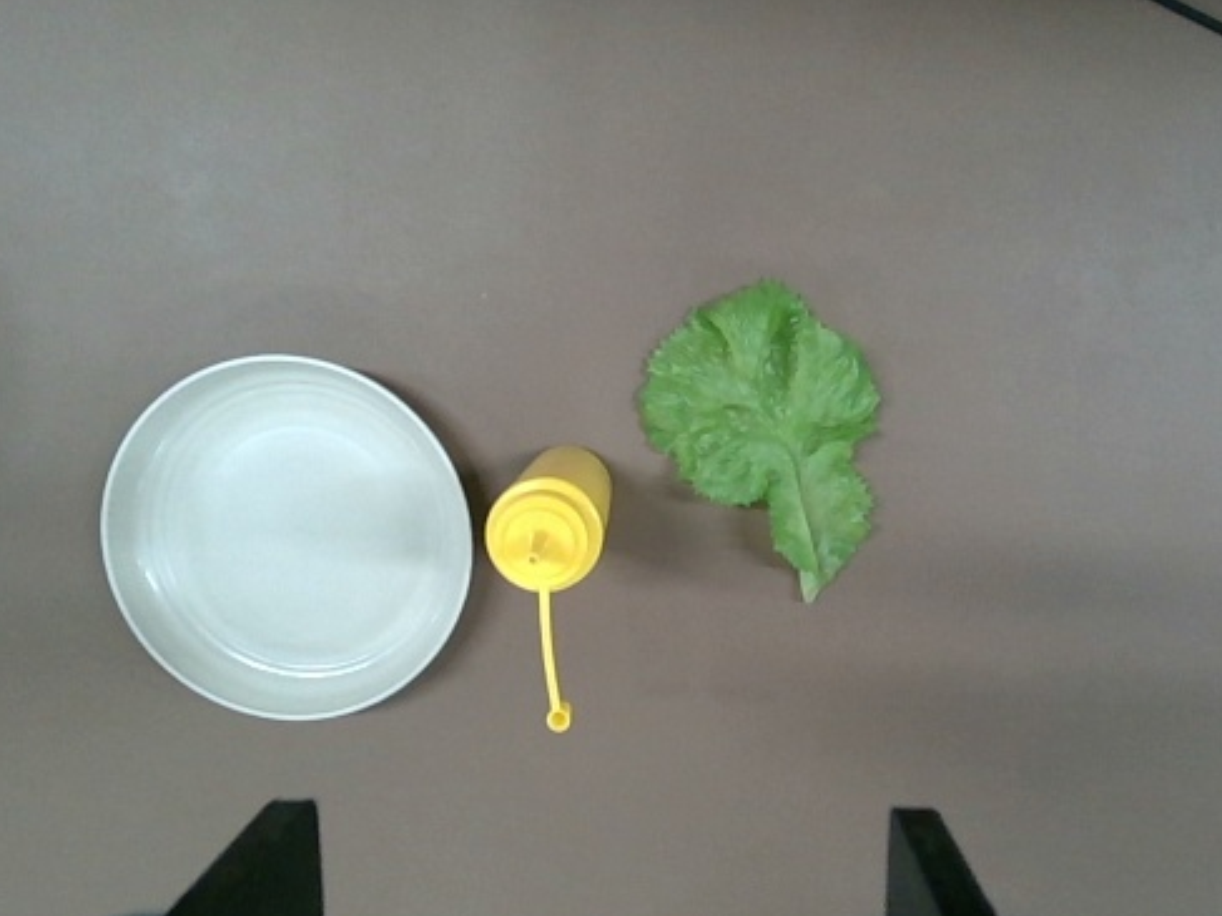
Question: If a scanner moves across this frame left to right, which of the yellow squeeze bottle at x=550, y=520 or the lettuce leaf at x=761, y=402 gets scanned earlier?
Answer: the yellow squeeze bottle

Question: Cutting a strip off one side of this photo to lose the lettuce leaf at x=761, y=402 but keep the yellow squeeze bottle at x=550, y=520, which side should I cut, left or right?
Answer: right

